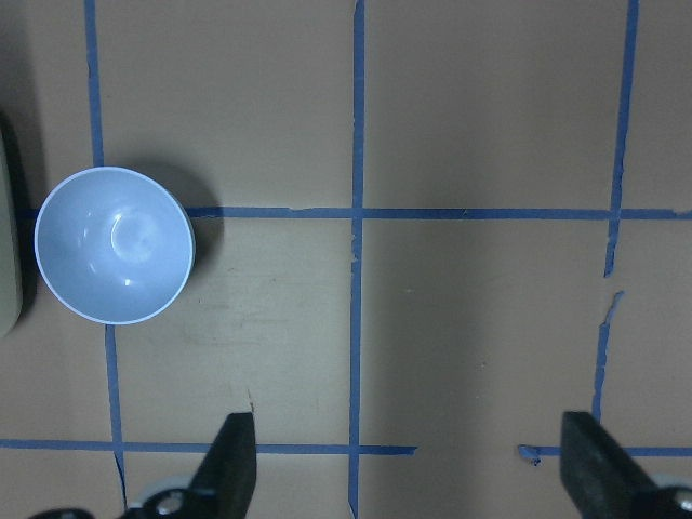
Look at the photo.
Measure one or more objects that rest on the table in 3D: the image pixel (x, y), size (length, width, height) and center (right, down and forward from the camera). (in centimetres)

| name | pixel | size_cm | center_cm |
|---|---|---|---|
| light blue bowl | [114, 245] | [13.3, 12.3, 4.9] | [-20.5, -1.3, 45.8] |

